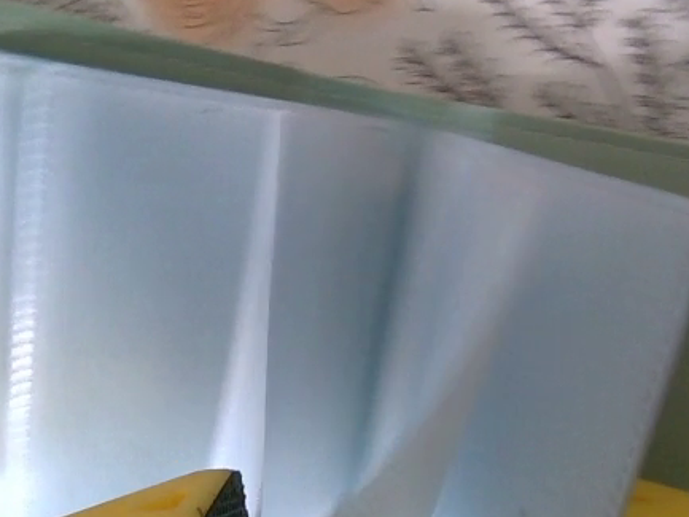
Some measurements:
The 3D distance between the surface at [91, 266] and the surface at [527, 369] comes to 6.5 centimetres.
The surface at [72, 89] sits 8.6 centimetres from the camera.
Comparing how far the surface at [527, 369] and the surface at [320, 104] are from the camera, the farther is the surface at [320, 104].
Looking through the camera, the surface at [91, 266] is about 9.6 centimetres away.
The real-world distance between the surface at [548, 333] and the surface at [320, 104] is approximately 7.6 centimetres.
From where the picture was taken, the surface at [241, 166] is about 10.3 centimetres away.
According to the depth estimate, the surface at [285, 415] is 12.1 centimetres from the camera.
